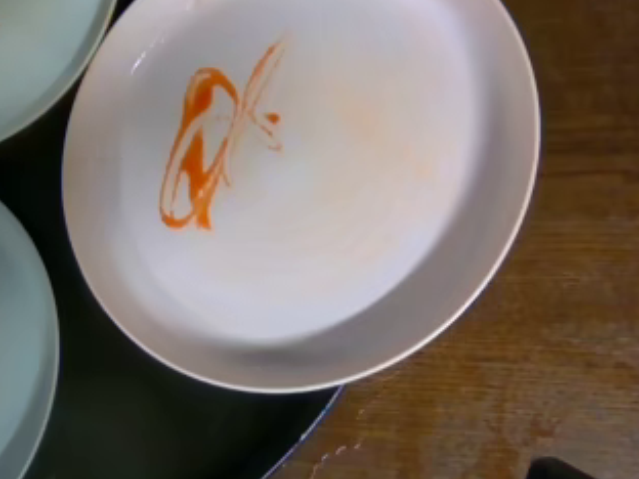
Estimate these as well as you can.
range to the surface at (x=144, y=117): 28.6cm
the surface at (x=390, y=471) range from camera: 27.1cm
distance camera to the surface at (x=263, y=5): 28.4cm
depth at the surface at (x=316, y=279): 26.6cm
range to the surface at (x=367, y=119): 27.2cm
